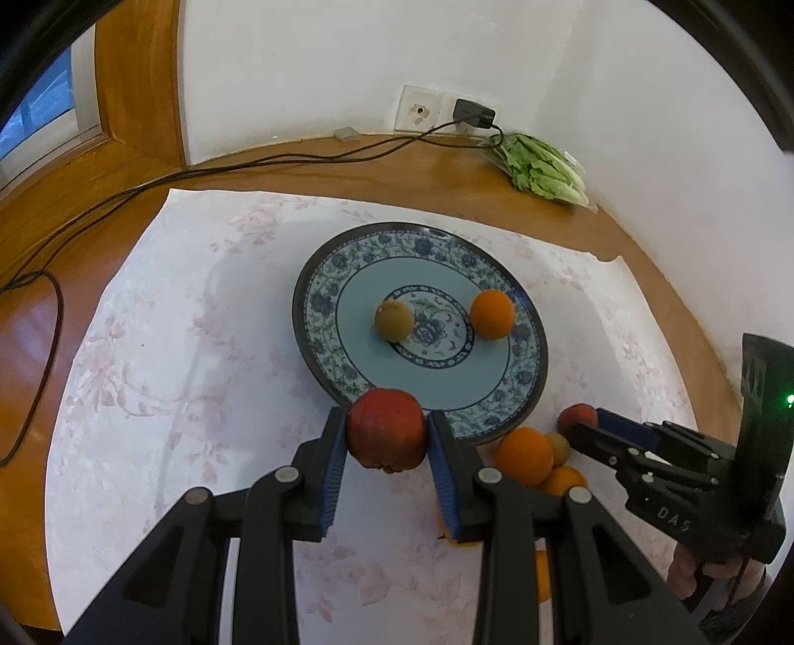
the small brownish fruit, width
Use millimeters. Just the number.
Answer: 24
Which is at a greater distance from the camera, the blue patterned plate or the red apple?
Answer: blue patterned plate
